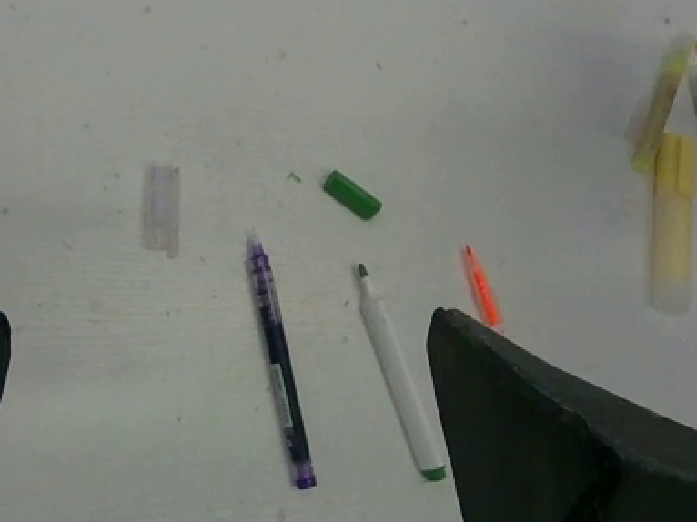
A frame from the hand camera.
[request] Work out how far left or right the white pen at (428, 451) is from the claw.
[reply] 8.7 centimetres to the right
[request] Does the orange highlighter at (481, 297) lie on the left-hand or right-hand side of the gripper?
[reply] right
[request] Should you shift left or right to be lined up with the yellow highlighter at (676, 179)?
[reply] right
